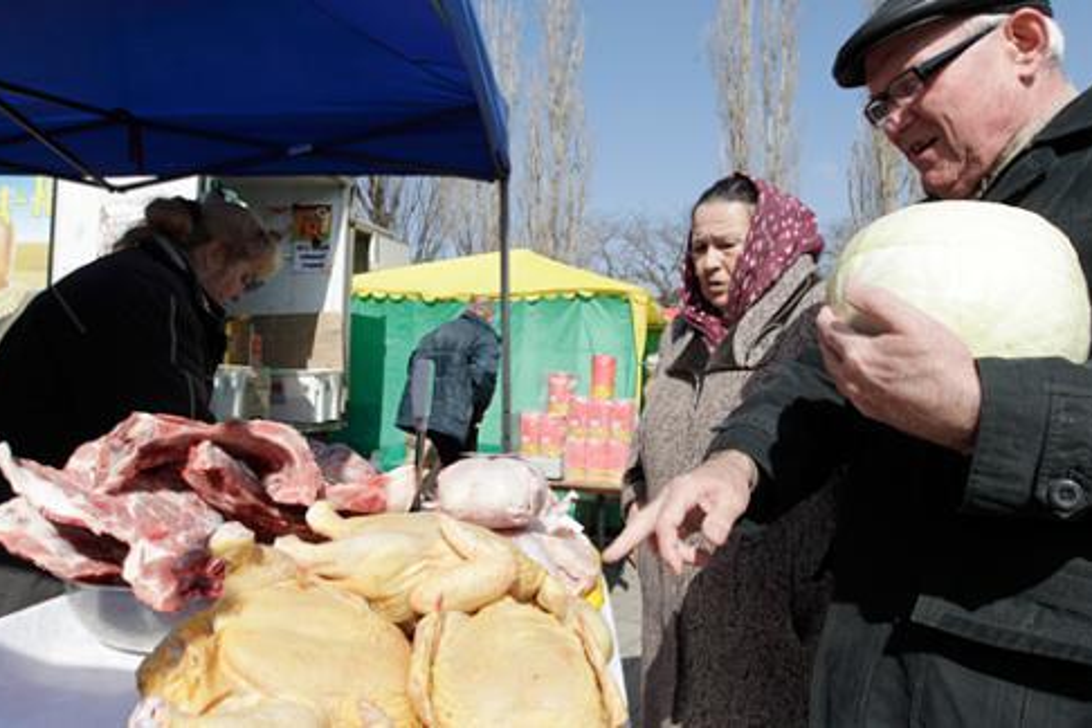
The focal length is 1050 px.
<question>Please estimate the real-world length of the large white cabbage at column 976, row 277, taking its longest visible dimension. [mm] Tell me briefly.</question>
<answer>275 mm, roughly.</answer>
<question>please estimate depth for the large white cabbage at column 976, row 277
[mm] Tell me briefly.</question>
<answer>Roughly 1146 mm from the viewpoint.</answer>
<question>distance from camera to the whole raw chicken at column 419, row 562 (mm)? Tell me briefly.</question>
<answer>It's about 1151 mm away.</answer>
